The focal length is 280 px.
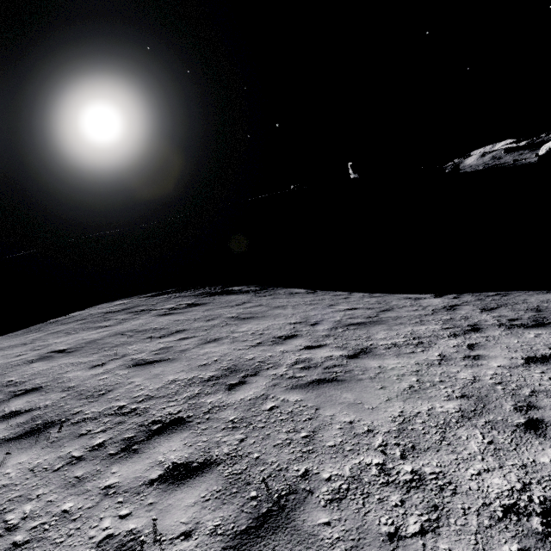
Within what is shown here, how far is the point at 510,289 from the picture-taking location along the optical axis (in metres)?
10.8

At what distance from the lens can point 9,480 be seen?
127 inches

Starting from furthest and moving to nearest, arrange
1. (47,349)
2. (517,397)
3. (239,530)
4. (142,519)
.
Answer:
1. (47,349)
2. (517,397)
3. (142,519)
4. (239,530)

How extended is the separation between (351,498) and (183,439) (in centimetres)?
220

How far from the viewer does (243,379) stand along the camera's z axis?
5273 mm

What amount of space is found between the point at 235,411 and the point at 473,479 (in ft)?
9.59

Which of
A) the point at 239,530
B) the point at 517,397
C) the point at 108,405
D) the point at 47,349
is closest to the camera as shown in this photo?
the point at 239,530

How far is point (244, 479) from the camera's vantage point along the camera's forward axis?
2.86 metres

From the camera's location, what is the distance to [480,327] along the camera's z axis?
6.96m

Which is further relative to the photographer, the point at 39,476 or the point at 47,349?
the point at 47,349

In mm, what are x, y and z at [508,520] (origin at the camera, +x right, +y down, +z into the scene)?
(1813, 1907, 2145)

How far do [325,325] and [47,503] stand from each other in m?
6.89

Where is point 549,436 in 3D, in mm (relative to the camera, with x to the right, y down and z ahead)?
(2968, 1748, 2982)

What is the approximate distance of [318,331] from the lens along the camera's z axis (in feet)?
26.2

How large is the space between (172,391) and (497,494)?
464cm

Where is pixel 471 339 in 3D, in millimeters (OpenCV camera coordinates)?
(4399, 1441, 6188)

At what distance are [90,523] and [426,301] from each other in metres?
11.0

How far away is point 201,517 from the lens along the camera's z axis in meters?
2.49

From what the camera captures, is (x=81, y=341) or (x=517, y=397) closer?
(x=517, y=397)

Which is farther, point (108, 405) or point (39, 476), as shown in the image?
point (108, 405)

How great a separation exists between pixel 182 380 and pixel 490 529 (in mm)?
4817

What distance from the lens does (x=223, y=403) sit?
14.5 feet

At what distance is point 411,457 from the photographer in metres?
2.91
